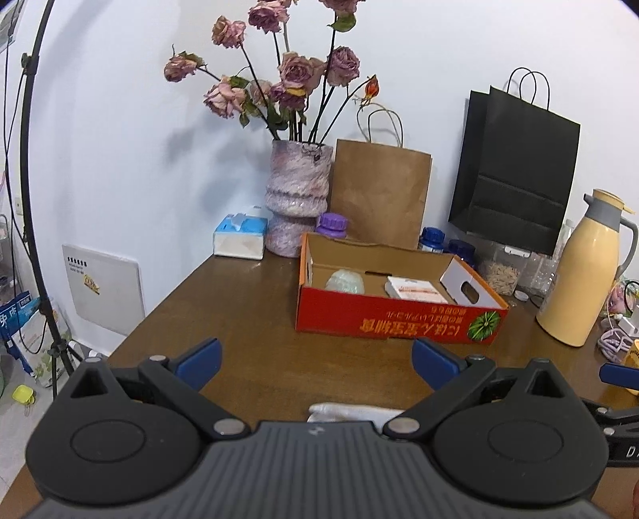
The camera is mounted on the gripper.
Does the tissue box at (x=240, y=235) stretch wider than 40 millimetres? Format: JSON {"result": true}
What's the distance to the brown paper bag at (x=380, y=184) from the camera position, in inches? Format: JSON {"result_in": 22.9}
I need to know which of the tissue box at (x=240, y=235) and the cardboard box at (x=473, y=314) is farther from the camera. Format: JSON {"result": "tissue box"}
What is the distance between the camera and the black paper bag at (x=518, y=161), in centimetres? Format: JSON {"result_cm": 48.6}
